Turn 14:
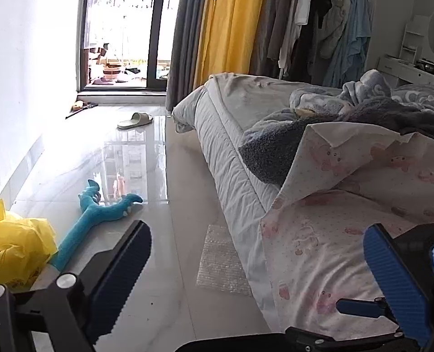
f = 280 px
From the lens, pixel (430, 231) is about 0.14 m away.
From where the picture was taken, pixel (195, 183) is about 1.25 m away.
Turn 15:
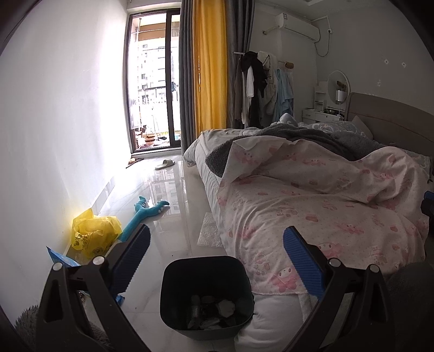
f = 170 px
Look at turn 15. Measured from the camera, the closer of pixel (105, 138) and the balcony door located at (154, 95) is pixel (105, 138).
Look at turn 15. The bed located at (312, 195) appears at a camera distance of 0.40 m.
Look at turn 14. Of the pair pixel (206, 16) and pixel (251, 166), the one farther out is pixel (206, 16).
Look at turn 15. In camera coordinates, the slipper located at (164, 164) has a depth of 1.85 m.
